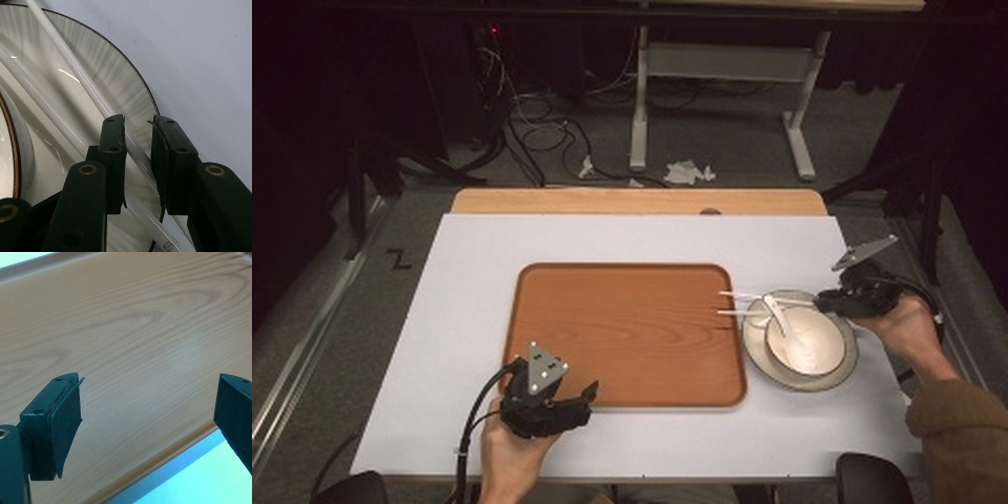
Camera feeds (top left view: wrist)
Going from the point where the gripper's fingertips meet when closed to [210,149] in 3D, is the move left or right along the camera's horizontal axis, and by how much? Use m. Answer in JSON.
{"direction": "right", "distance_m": 0.052}

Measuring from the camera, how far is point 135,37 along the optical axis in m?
0.166

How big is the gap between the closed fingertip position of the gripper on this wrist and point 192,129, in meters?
0.060

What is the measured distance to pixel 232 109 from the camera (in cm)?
16.3

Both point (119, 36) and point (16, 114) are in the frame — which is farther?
point (119, 36)

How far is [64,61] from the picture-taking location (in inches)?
5.43

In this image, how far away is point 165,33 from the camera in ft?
0.557

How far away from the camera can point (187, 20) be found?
0.571 ft

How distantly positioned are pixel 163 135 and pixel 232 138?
93 mm

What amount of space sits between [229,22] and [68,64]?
129mm

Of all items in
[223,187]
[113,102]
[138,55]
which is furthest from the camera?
[138,55]

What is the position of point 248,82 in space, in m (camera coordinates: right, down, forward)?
(0.089, -0.032, 0.169)

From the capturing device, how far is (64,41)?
0.135 m

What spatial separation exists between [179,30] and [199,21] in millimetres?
18

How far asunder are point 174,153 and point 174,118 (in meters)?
0.085

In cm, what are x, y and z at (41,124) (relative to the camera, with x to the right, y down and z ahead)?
(-5.2, -0.1, 13.8)

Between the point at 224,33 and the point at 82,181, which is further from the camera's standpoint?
the point at 224,33

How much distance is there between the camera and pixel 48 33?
0.433ft

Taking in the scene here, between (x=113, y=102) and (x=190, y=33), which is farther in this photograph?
(x=190, y=33)

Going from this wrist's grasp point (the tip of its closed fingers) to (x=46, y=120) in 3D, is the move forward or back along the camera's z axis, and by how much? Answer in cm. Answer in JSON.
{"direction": "forward", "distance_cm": 2.5}

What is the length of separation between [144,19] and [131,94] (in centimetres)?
7.5

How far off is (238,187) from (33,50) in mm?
133

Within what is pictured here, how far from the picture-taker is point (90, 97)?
0.134 m

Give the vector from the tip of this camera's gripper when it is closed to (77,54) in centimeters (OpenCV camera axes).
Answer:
(-3.4, -5.2, 2.4)

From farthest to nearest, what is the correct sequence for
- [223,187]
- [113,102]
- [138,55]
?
1. [138,55]
2. [113,102]
3. [223,187]

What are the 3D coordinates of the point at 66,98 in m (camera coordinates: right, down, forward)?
(-0.037, -0.017, 0.139)

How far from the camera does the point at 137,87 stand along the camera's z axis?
0.127 meters
